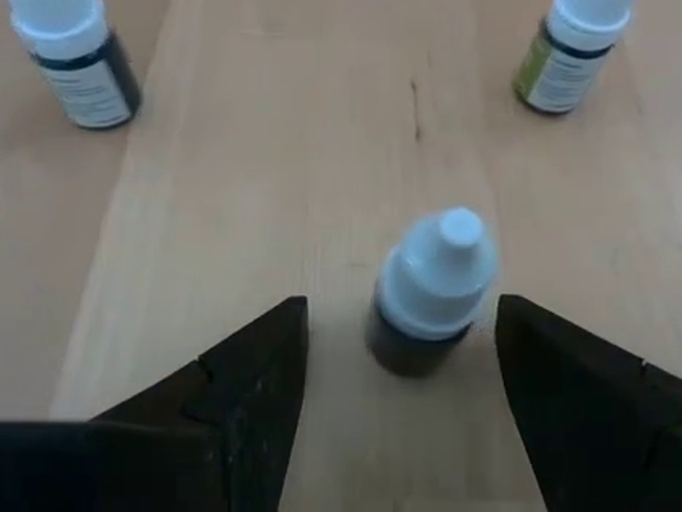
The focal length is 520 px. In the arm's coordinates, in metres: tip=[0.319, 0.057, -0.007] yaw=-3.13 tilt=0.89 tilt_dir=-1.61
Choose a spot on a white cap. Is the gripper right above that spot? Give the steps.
White cap: pixel (429, 291)
Where the gripper would land: (409, 318)
Offset right in the image ≈ -0.001 m
Offset up in the image ≈ -0.007 m, ignoring height (the point only appears above the landing spot because of the viewpoint)
Image right, in the arm's axes = (cos(yaw), sin(yaw)) = (cos(-3.13), sin(-3.13)) = (-1.000, -0.012)
Image up, in the arm's axes = (-sin(yaw), cos(yaw)) = (0.012, -1.000)
Move = offset right × image right + offset up × image up = -0.001 × (-1.000, -0.012) + (-0.007) × (0.012, -1.000) = (0.001, 0.007) m
New position = tip + move = (0.319, 0.057) + (0.001, 0.007) = (0.320, 0.064) m
Distance to move = √(0.001² + 0.007²) = 0.007 m
Lined up (within 0.02 m)? 0.007 < 0.02, so yes
